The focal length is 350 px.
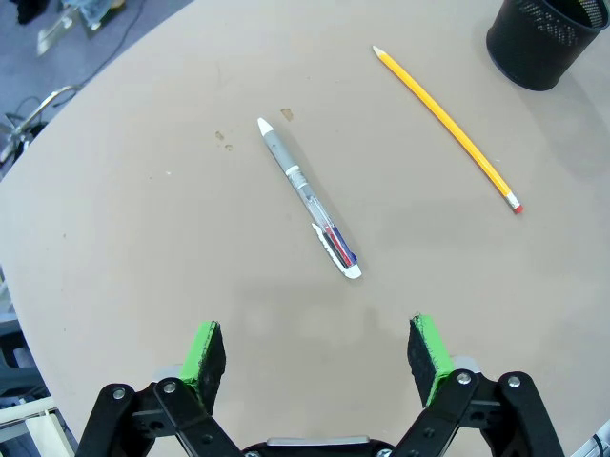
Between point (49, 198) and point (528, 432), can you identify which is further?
point (49, 198)

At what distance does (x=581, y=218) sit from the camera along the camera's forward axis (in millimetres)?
221

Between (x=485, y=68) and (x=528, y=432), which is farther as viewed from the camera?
(x=485, y=68)

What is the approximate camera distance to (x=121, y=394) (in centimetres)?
9.0

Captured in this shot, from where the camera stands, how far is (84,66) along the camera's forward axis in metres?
1.44

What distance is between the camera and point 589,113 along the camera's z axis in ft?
0.74

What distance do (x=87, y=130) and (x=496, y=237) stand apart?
391 mm

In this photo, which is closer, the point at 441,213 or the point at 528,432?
the point at 528,432

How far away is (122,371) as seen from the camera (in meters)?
0.27

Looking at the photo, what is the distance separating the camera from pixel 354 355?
239 mm

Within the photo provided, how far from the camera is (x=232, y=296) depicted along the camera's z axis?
257 mm

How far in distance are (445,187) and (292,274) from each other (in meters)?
0.13

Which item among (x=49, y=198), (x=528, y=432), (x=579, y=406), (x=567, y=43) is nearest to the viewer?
(x=528, y=432)

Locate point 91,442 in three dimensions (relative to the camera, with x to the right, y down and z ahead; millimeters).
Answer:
(-57, 57, 68)

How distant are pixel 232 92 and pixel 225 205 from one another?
0.10 meters

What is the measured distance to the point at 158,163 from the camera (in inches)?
11.04

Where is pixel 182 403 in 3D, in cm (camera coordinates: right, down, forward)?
(-3.5, 5.0, 8.8)

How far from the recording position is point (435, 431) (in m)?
0.07

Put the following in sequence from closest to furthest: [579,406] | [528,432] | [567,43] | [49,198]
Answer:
[528,432] → [567,43] → [579,406] → [49,198]

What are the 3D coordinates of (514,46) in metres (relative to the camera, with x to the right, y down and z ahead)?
(0.166, -0.147, 0.209)

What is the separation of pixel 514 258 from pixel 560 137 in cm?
11.8

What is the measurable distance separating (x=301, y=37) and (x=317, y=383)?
0.943 feet

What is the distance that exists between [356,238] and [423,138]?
0.09m
